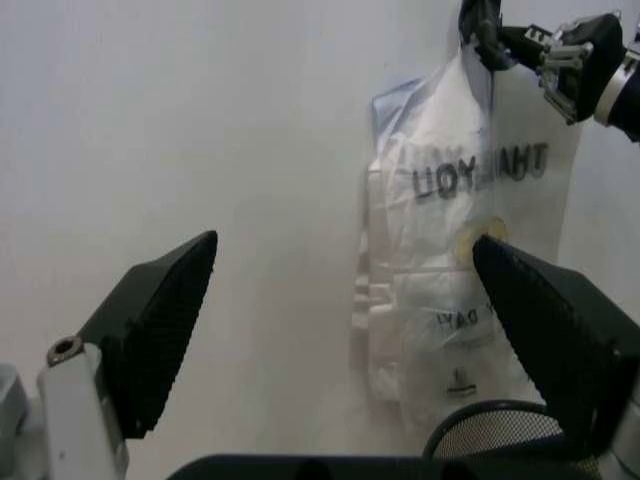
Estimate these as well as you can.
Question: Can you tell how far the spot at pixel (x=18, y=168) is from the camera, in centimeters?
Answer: About 39.5 cm.

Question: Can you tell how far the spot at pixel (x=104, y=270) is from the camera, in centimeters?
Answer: About 43.3 cm.

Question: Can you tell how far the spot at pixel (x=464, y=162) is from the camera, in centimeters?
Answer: About 42.0 cm.

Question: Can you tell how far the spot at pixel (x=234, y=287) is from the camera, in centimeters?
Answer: About 46.3 cm.

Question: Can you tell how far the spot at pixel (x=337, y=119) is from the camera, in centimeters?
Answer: About 44.0 cm.

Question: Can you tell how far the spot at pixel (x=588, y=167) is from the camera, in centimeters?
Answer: About 51.2 cm.

